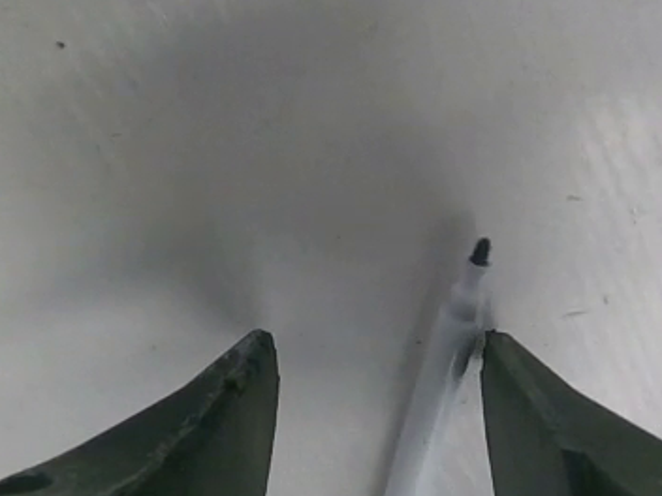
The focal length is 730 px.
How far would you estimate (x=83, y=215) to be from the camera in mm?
148

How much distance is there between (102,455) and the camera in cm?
8.8

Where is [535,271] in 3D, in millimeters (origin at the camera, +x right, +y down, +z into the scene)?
(40, 5, 141)

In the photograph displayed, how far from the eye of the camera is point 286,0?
4.91 inches

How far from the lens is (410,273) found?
0.475 ft

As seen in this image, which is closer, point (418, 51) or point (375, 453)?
point (418, 51)

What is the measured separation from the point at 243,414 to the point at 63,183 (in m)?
0.063

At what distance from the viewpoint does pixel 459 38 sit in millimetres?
124

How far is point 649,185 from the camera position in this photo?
5.14 inches

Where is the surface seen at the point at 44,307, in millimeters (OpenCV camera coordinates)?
(-60, 13, 159)

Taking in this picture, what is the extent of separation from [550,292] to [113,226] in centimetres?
8.7

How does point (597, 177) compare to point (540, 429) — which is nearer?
point (540, 429)

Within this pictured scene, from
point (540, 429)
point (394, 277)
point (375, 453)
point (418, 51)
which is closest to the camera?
point (540, 429)

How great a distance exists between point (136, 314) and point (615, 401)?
0.341 ft

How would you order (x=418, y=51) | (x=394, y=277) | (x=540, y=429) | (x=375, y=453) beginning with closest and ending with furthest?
1. (x=540, y=429)
2. (x=418, y=51)
3. (x=394, y=277)
4. (x=375, y=453)

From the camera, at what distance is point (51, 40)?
0.437 feet

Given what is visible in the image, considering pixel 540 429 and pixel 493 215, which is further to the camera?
pixel 493 215

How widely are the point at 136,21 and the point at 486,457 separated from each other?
116 mm

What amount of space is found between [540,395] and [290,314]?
62mm

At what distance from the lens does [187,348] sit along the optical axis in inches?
6.29

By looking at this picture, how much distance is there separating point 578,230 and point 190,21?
80mm

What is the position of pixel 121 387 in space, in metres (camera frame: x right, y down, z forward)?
(-0.047, 0.031, 0.167)

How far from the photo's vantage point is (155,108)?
13.6cm
